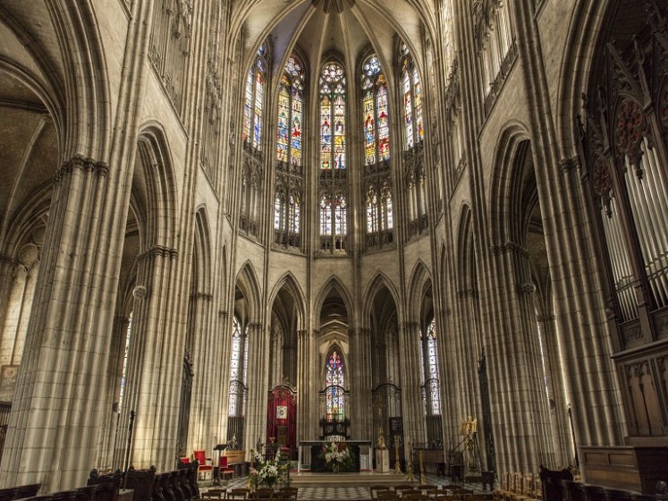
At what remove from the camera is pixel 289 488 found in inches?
440

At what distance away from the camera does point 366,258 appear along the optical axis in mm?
29823

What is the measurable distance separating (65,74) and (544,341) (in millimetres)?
24006

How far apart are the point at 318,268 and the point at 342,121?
9.77 m

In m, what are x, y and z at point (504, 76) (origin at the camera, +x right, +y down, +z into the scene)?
(4.99, -5.08, 15.22)

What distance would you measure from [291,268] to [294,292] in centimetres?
136

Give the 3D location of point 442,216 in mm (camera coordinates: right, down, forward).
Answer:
(5115, -1585, 24643)

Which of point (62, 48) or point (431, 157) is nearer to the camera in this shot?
point (62, 48)

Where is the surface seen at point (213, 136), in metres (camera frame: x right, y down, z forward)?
(-5.26, -4.97, 22.73)

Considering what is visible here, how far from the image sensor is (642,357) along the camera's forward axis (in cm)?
817

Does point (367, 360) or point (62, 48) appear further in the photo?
point (367, 360)

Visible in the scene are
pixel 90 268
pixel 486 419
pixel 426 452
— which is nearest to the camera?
pixel 90 268

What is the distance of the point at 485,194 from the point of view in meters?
17.4

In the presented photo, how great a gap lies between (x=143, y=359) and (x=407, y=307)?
52.1 feet

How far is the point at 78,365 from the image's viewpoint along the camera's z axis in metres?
10.2

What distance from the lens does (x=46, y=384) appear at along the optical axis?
9.69m

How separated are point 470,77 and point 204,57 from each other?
9.91 m

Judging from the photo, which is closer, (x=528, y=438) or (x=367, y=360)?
(x=528, y=438)

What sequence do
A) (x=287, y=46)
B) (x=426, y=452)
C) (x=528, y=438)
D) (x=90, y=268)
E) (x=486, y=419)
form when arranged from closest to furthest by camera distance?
1. (x=90, y=268)
2. (x=528, y=438)
3. (x=486, y=419)
4. (x=426, y=452)
5. (x=287, y=46)

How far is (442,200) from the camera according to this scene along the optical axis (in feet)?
78.2

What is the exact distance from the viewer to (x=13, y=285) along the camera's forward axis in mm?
23037

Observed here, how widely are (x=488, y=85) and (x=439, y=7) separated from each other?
967cm

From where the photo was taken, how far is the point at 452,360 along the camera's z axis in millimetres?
23517
